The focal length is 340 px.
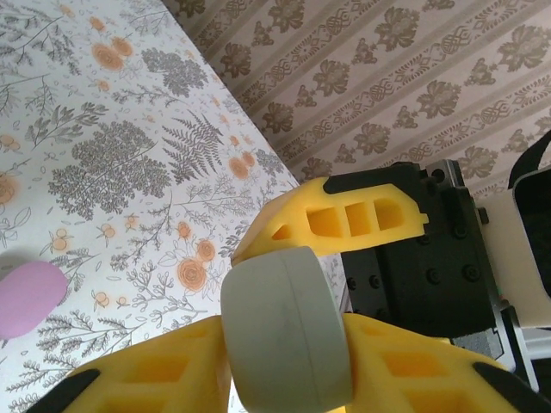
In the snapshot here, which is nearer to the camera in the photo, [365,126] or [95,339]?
[95,339]

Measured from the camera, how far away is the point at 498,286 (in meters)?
0.135

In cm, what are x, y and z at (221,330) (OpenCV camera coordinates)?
(-1.4, 3.1, 8.3)

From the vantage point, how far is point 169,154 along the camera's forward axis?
1.476ft

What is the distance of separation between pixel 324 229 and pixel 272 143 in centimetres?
63.5

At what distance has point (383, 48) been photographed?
1.892ft

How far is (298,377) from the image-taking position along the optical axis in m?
0.073

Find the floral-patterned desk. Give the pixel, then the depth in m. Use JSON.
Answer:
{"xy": [103, 155], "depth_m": 0.372}

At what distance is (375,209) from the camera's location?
0.399 feet

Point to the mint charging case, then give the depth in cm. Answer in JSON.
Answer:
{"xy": [284, 327], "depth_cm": 7.5}

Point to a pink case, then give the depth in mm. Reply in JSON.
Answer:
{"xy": [26, 299], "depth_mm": 244}

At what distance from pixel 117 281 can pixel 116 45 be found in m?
0.334

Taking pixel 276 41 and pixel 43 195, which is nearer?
pixel 43 195

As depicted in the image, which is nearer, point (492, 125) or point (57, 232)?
point (57, 232)

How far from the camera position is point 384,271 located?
0.155 m

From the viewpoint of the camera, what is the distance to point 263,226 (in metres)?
0.110

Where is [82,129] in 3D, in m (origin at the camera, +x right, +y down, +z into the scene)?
(-0.216, -0.085, 0.365)

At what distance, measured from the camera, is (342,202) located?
0.112 m

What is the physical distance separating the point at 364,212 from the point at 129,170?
1.135ft

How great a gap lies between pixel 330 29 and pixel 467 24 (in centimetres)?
21.8
